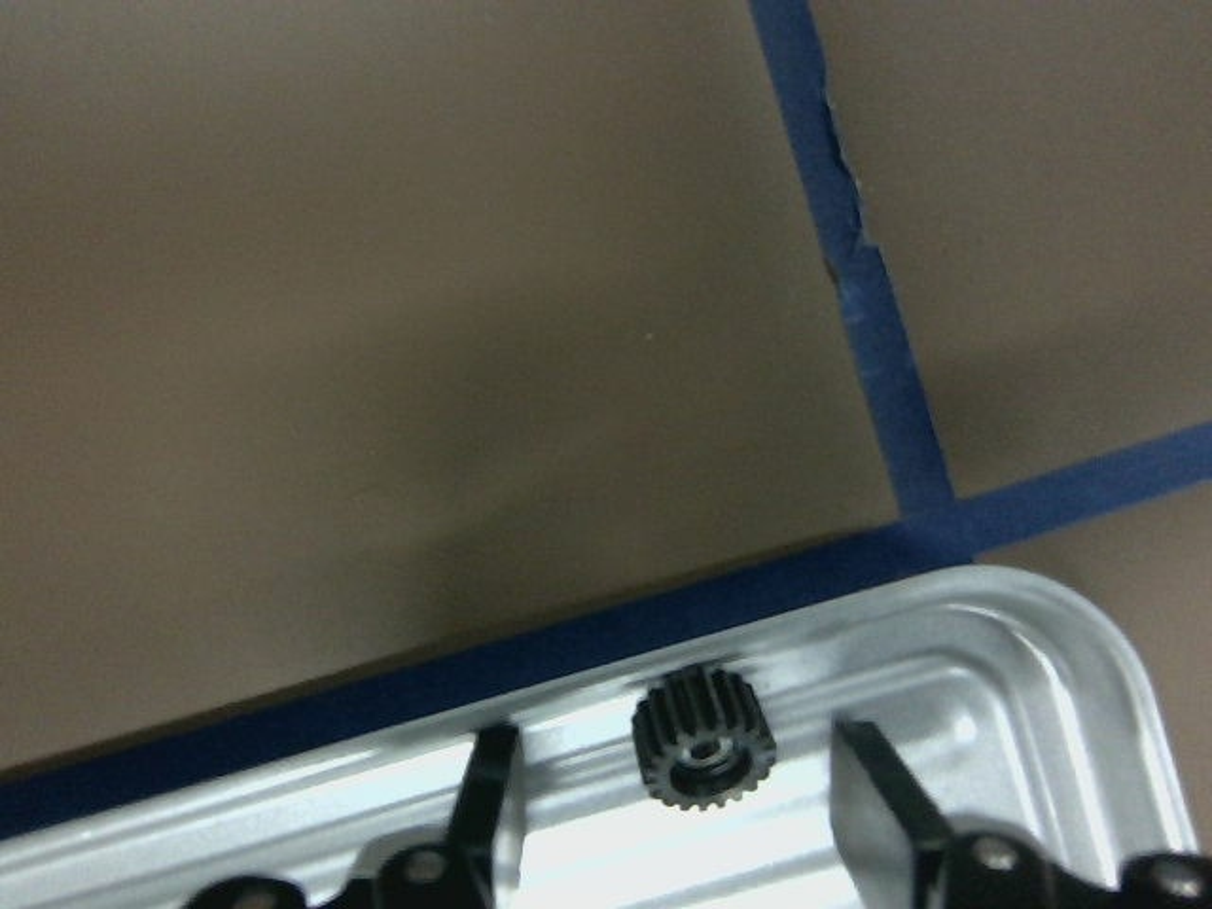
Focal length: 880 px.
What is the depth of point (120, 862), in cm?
15.8
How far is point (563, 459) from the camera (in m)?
0.159
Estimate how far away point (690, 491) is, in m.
0.158
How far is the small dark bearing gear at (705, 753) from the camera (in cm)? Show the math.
Physical span ≈ 2.2 cm
Opposite edges: (672, 673), (726, 802)
Apparent span = sqrt((726 - 672)^2 + (802 - 673)^2) = 140 px
Depth = focal length * physical span / apparent span = 880 * 2.2 / 140 = 13.8 cm
